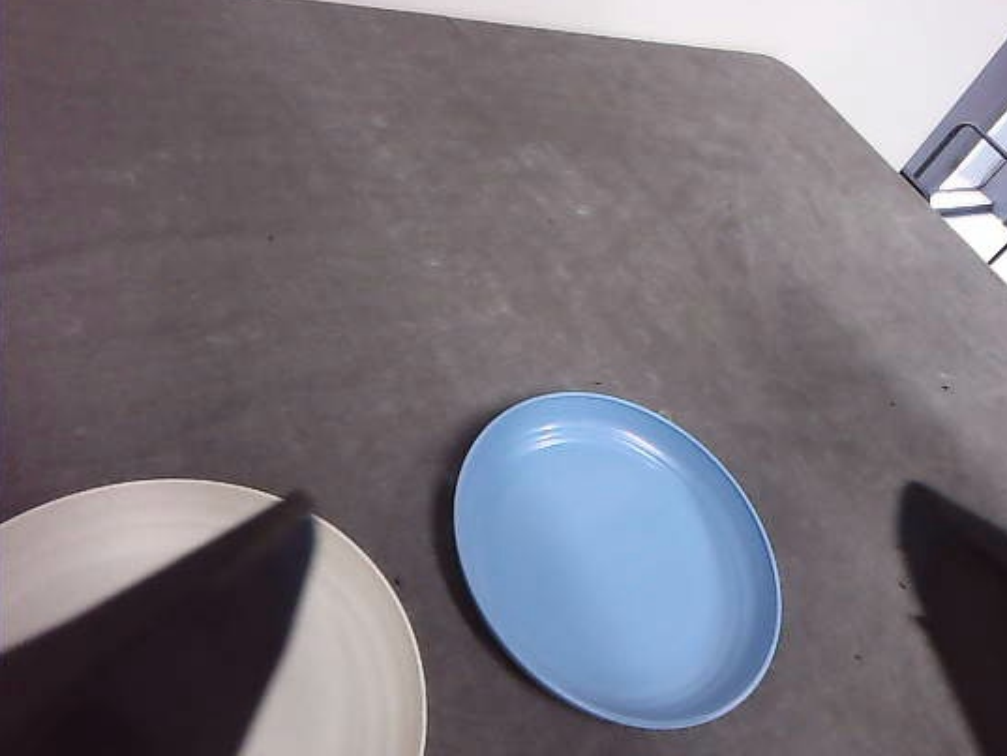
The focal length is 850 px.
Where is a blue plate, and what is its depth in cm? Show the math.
Location: (617, 558)
Edges: (484, 429), (749, 694)
Span in pixels = √((749 - 484)² + (694 - 429)²) = 375 px
Physical span ≈ 19.7 cm
Distance = focal length × physical span / span in pixels = 850 × 19.7 / 375 = 44.7 cm
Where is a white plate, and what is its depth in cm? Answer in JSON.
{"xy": [353, 650], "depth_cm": 38.5}
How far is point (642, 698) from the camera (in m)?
0.427
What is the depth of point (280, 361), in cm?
48.2
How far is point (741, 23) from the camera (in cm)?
111.6
